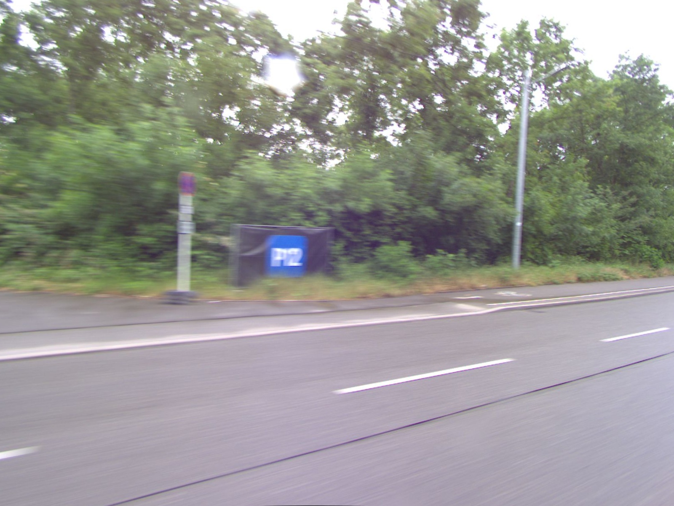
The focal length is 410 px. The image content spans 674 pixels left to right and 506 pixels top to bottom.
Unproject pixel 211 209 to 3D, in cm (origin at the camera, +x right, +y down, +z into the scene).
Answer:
(-405, -134, 1317)

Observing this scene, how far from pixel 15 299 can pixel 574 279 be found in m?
21.3

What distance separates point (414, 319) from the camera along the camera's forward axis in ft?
30.9

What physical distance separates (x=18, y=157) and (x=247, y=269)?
899 centimetres

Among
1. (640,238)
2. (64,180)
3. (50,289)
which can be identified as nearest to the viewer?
(50,289)

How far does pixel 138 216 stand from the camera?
12829 mm

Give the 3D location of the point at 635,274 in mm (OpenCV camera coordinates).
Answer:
(17316, 1230, 25094)

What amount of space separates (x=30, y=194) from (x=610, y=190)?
34.2 meters

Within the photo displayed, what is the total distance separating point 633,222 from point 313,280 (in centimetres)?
2894

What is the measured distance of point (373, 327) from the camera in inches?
324

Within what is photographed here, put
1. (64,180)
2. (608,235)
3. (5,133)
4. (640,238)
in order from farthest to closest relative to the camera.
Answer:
(640,238)
(608,235)
(5,133)
(64,180)

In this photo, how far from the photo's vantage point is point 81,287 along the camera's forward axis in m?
11.0

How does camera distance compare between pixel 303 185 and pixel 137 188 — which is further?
pixel 303 185

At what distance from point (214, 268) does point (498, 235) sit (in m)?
14.8

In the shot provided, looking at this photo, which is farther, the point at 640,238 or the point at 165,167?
the point at 640,238

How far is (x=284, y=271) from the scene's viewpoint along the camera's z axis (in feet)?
41.3

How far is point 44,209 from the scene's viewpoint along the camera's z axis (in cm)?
1202

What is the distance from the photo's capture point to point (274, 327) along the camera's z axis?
785 cm

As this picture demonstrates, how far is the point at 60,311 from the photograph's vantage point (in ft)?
26.6

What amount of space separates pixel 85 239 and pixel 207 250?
3766 mm

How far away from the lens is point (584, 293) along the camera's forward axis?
1531 cm

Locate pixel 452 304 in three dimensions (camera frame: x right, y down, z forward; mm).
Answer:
(3172, 1352, 11589)

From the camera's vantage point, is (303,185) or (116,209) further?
(303,185)
